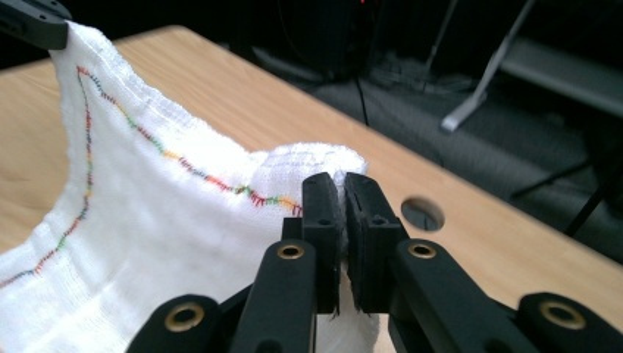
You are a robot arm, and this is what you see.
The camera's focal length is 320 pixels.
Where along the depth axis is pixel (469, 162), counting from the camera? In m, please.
1.47

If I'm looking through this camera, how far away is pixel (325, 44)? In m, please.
1.59

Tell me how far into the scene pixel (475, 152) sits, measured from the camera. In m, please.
1.53

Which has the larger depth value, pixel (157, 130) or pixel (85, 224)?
pixel (85, 224)

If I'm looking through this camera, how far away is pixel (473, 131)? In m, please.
1.64

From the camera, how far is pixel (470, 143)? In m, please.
1.57

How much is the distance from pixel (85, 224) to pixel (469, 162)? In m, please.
1.54

